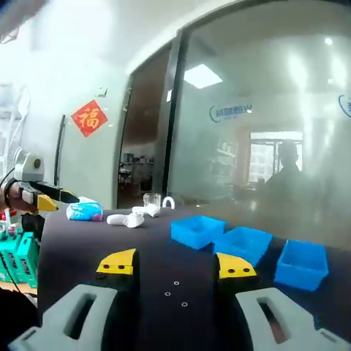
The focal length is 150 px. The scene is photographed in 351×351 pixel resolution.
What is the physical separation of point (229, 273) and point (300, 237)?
1.906 feet

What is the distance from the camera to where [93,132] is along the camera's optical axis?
150.6 cm

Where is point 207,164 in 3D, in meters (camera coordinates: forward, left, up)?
(0.773, -0.161, 0.058)

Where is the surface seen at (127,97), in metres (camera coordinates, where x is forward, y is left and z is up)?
(1.680, 0.594, 0.965)

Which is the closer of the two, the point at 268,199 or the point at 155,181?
the point at 268,199

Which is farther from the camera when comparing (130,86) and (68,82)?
(130,86)

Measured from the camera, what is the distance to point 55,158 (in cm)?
127.1

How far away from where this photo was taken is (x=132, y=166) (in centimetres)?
180.3

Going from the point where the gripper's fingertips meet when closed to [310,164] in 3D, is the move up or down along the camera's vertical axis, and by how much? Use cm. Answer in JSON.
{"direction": "up", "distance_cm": 10.6}

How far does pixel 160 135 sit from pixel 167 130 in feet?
0.212

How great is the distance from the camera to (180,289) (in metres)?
0.225

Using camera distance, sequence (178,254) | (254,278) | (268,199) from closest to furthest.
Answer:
1. (254,278)
2. (178,254)
3. (268,199)

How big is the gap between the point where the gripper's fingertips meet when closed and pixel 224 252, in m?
0.255

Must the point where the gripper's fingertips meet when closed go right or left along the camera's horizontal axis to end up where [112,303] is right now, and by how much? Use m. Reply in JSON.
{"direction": "left", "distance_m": 0.041}

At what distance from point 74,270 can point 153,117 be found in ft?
5.148

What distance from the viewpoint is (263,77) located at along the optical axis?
0.526 m

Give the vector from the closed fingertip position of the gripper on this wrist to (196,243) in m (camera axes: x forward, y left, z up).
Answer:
(0.268, -0.042, -0.128)

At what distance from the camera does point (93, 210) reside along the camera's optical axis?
0.504 meters

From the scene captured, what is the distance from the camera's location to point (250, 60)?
1.830 ft

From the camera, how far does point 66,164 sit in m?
1.372

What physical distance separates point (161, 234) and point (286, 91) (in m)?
0.754

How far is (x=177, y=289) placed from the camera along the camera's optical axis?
8.74 inches

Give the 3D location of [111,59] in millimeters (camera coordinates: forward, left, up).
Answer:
(1462, 840, 1523)

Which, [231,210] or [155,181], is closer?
[231,210]

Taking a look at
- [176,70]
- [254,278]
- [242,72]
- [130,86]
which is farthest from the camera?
[130,86]

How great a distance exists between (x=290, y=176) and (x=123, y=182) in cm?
166.4

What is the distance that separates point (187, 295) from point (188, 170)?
2.302 feet
